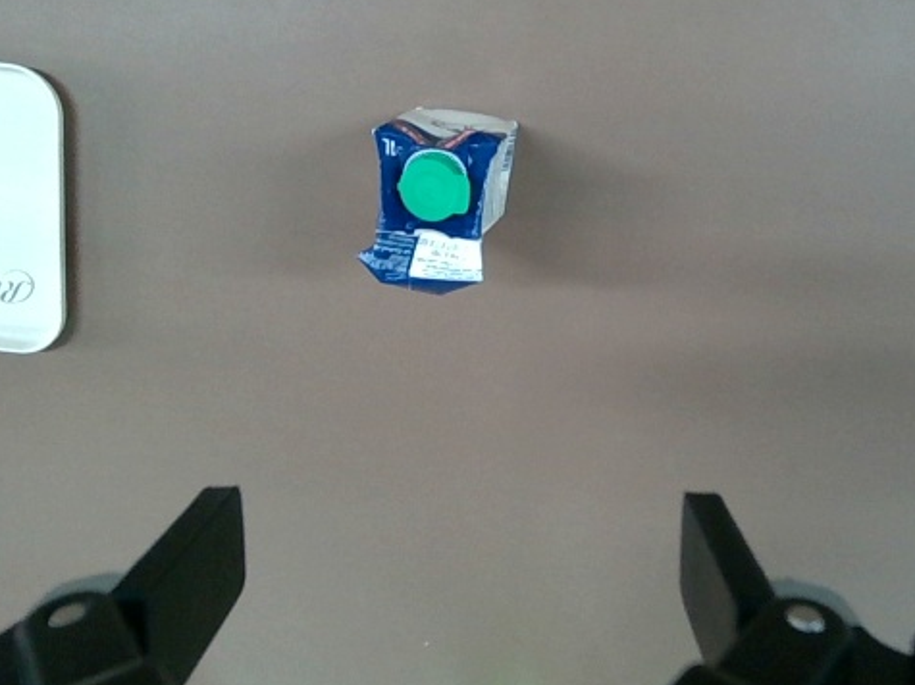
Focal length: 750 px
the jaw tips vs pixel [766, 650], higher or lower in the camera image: higher
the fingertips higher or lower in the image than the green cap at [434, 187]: lower
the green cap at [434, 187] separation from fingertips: 8.4 in
